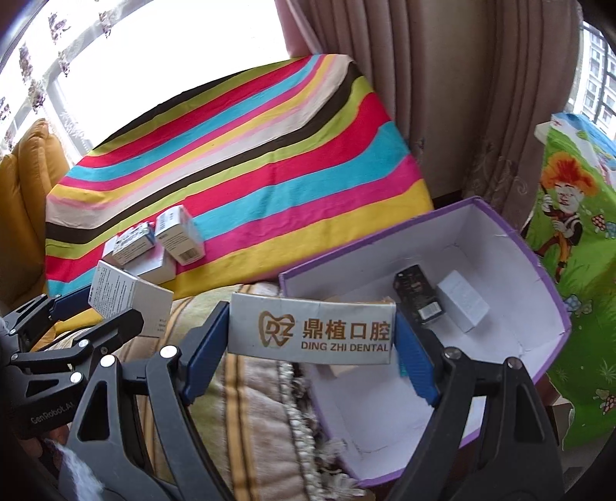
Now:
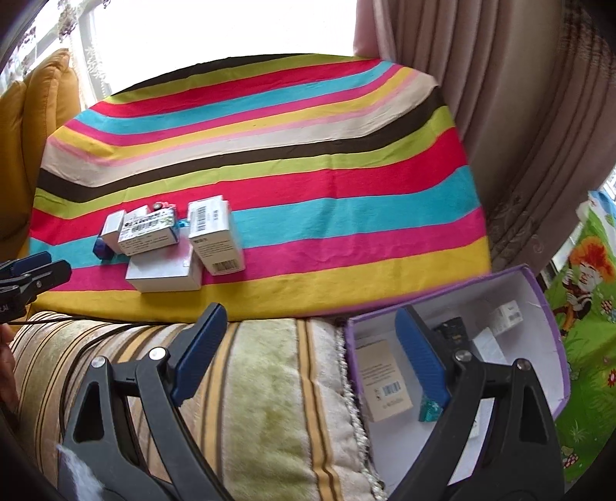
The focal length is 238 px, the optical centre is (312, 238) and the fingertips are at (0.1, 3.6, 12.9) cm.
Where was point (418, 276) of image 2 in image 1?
[348, 229]
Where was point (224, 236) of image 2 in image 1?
[178, 229]
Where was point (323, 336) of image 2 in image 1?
[264, 293]
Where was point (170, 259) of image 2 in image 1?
[150, 259]
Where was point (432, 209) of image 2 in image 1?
[364, 170]
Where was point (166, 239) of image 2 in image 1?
[145, 245]
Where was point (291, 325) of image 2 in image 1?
[237, 287]
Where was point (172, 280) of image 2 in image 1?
[151, 273]
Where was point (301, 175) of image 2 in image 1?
[249, 174]
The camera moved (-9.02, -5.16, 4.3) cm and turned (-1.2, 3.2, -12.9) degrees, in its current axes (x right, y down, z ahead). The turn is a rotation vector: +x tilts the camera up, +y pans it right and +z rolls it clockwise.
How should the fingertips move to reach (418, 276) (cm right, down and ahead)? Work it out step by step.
Same point in image 1: (348, 229)
Lens distortion: too large to triangulate
Depth ≈ 24.9 cm
Right of the camera ≈ 12.1 cm
Down from the camera ≈ 4.3 cm
From the fingertips = (right, down, depth) − fingertips = (12.1, 4.3, 24.9) − (0.1, 3.6, 12.9) = (12.0, 0.7, 12.0) cm
If I closed now, would that point be between the fingertips? no
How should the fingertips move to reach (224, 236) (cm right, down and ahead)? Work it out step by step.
Same point in image 1: (178, 229)
Lens distortion: too large to triangulate
Depth ≈ 20.2 cm
Right of the camera ≈ -7.9 cm
Down from the camera ≈ -0.2 cm
From the fingertips = (right, down, depth) − fingertips = (-7.9, -0.2, 20.2) − (0.1, 3.6, 12.9) = (-8.0, -3.8, 7.3) cm
If I closed now, would that point be between the fingertips? no
